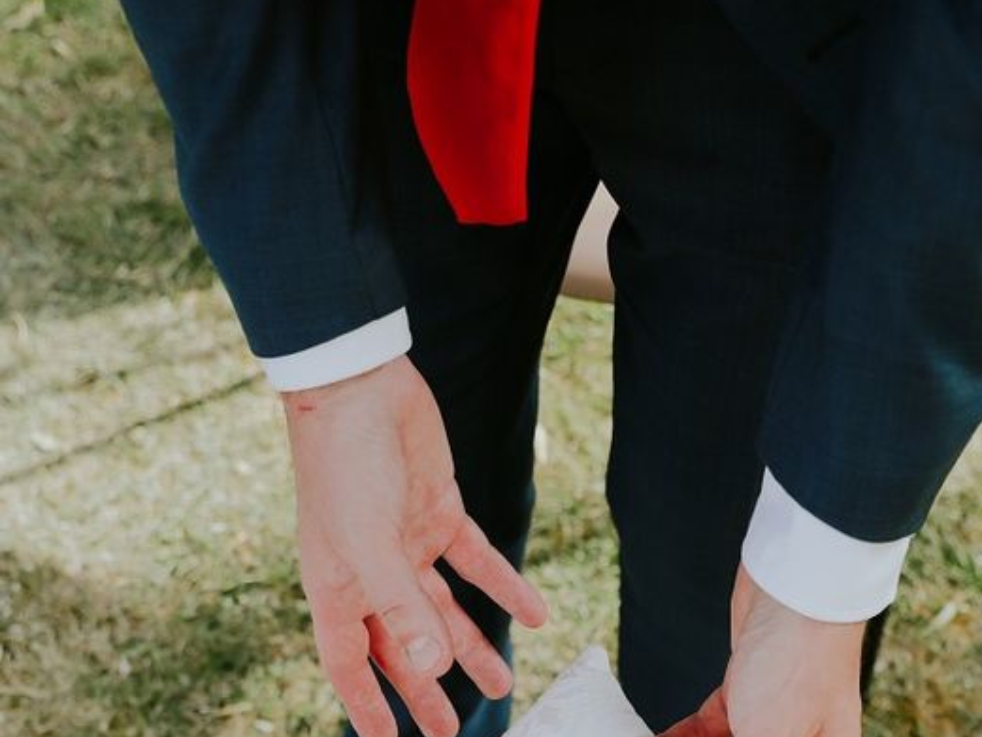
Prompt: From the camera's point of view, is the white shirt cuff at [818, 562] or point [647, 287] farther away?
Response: Point [647, 287], I'd say.

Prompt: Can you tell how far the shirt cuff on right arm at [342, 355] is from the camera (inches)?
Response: The shirt cuff on right arm at [342, 355] sits about 42.2 in away.

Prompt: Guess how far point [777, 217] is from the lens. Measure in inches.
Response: Around 43.4 in.

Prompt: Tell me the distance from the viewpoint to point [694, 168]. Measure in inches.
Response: Around 43.1 in.

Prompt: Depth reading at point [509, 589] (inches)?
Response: Maybe 45.8 in.

